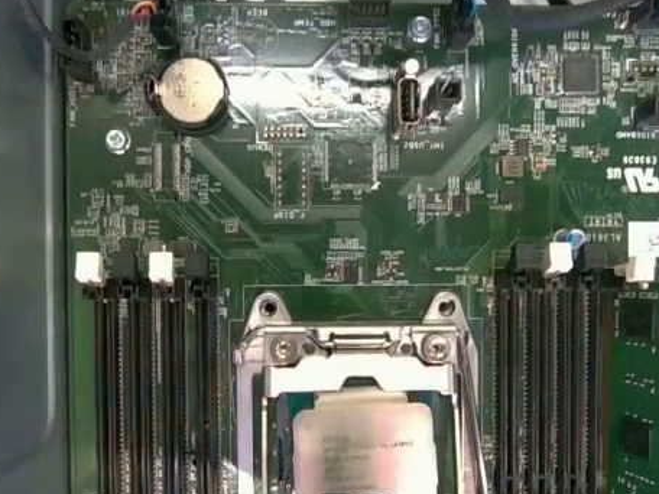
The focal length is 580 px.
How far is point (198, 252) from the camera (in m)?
0.16
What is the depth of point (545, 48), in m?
0.18
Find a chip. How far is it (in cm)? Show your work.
Location: (580, 68)
Edges: (580, 55), (580, 93)
Span in pixels = 93 - 55 = 38 px
Actual span ≈ 1.2 cm
Distance from the camera = focal length · actual span / span in pixels = 580 · 1.2 / 38 = 18.3 cm
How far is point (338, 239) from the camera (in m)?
0.18
